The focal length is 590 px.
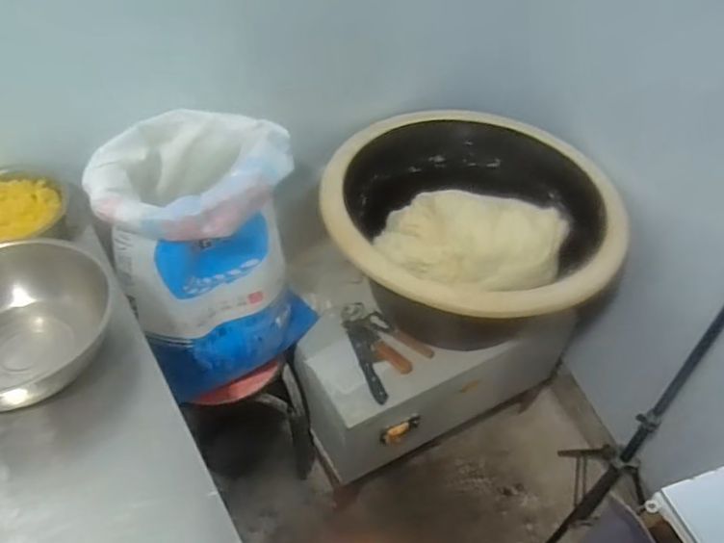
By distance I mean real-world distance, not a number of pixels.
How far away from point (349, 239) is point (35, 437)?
0.59 meters

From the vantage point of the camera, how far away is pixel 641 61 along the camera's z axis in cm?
104.6

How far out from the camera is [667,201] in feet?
3.65

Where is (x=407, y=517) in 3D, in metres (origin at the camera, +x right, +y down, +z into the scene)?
(0.119, 0.640, 1.522)

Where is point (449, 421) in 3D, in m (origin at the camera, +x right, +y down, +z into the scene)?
(0.215, 0.370, 1.447)

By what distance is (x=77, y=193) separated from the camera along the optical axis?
991mm

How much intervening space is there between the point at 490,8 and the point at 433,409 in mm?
879

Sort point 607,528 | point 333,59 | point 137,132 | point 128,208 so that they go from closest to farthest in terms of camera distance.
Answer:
1. point 607,528
2. point 128,208
3. point 137,132
4. point 333,59

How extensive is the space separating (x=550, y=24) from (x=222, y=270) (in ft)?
2.61

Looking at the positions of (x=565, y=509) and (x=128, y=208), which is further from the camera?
(x=565, y=509)

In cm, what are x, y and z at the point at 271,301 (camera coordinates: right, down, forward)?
(-17.1, 5.7, 110.1)

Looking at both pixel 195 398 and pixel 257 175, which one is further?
pixel 195 398

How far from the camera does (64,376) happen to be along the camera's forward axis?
2.540ft

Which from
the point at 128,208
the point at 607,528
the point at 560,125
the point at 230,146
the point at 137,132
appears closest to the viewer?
the point at 607,528

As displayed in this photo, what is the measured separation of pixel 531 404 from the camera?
1.71 m

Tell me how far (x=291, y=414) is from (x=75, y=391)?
0.58 meters

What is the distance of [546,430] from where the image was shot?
1.69 meters

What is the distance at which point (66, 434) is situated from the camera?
0.75 m

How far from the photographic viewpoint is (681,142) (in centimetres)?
104.3

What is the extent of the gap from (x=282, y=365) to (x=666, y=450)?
0.89 m

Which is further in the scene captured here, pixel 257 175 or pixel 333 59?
pixel 333 59

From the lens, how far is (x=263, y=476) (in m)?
1.50

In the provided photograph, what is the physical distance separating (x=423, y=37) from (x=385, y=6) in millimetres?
108
